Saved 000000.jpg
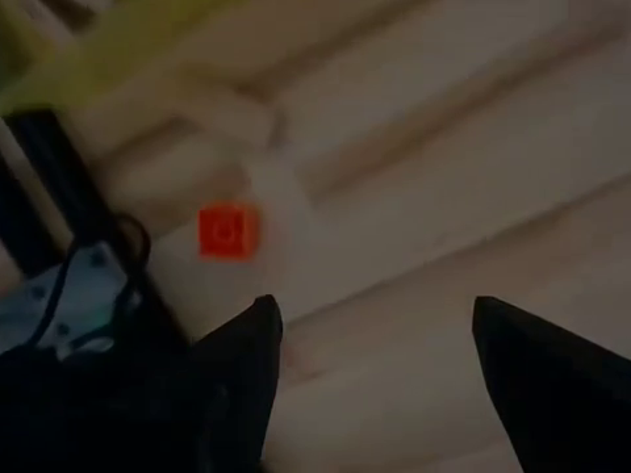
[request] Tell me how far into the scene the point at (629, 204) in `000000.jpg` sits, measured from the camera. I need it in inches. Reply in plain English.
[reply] 9.3 inches, roughly.
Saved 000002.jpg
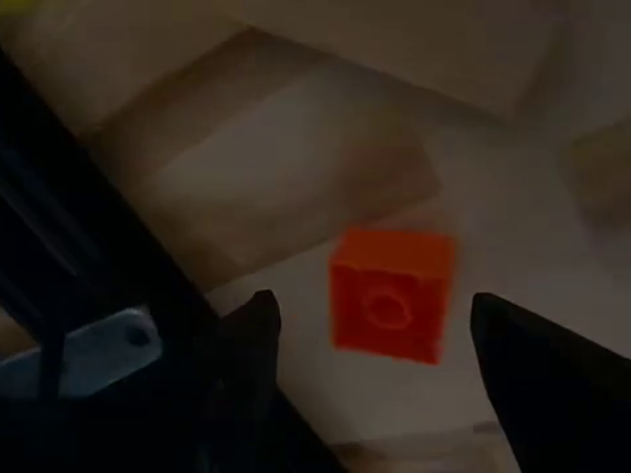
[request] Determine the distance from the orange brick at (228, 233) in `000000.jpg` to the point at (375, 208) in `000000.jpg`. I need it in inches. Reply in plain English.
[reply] My estimate is 3.7 inches.
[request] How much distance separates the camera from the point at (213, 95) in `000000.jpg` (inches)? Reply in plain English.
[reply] Approximately 10.8 inches.
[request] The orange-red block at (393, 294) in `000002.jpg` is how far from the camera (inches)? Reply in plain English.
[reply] That's 4.3 inches.
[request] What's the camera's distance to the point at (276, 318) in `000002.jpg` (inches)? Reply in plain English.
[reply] Somewhere near 3.9 inches.
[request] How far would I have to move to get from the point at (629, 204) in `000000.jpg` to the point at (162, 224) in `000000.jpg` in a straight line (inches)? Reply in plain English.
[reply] My estimate is 11.7 inches.
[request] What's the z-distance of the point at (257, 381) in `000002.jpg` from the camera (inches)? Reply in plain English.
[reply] Maybe 3.3 inches.
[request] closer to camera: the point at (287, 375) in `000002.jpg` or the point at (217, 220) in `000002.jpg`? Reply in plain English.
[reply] The closer one is the point at (217, 220) in `000002.jpg`.
